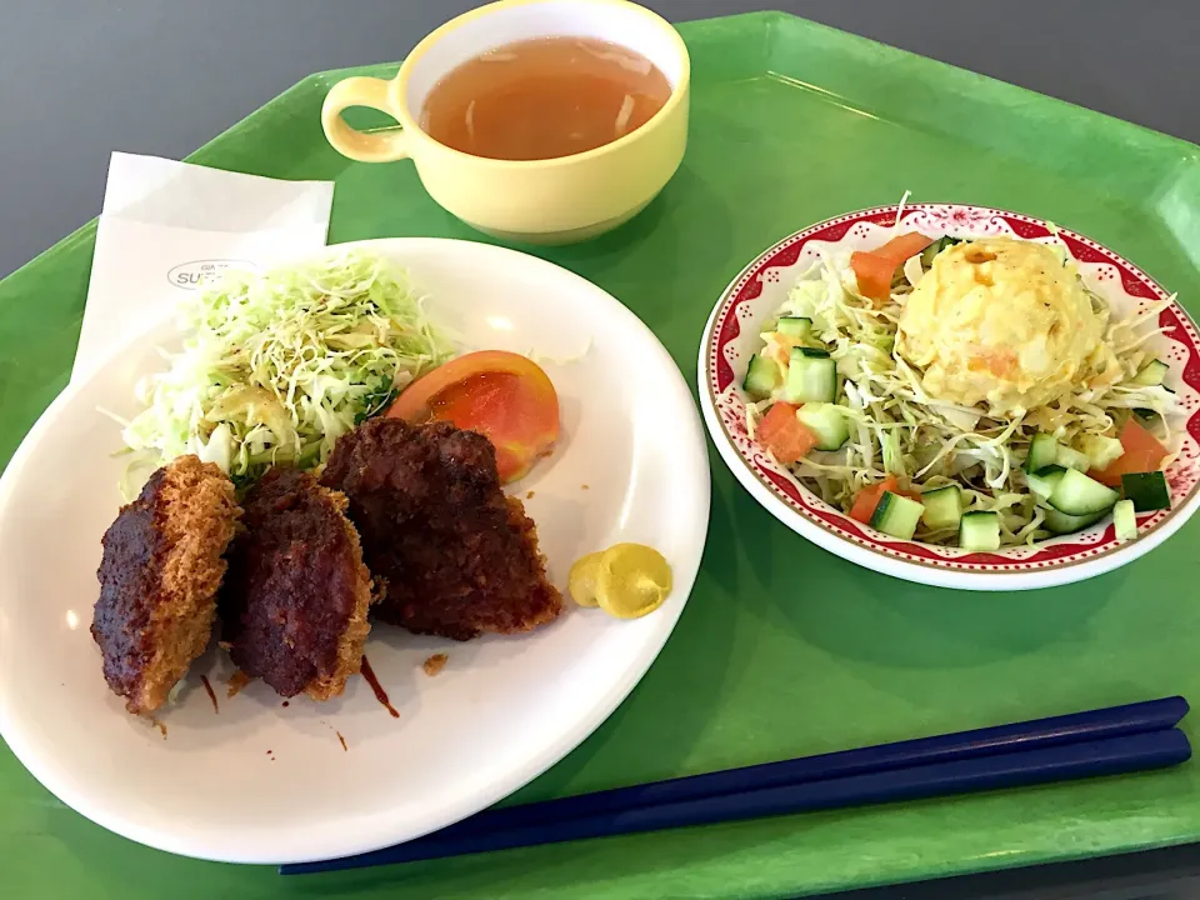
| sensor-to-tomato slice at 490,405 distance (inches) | 14.9 |
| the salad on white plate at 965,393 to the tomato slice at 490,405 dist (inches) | 5.3 |
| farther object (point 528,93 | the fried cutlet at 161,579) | point 528,93 |
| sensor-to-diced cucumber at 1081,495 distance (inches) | 12.7 |
